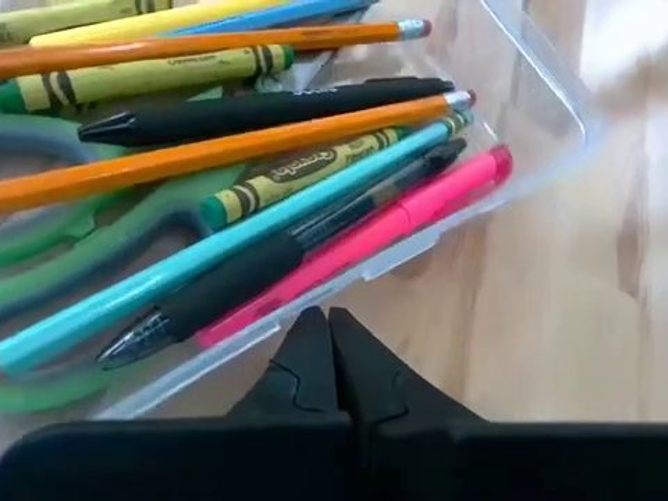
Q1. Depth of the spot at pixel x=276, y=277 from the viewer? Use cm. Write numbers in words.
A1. Twelve centimetres

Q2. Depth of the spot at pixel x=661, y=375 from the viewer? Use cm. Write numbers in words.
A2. Twenty-two centimetres

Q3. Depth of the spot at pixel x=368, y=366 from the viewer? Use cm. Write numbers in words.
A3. Seven centimetres

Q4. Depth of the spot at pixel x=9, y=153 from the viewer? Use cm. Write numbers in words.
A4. Twelve centimetres

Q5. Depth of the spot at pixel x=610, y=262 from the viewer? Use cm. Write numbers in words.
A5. Twenty-three centimetres

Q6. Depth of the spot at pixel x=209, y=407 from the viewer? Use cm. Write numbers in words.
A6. Thirteen centimetres

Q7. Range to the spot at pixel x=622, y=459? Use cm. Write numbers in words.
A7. Four centimetres

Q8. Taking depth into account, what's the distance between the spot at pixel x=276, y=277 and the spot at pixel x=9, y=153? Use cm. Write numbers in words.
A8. Eight centimetres

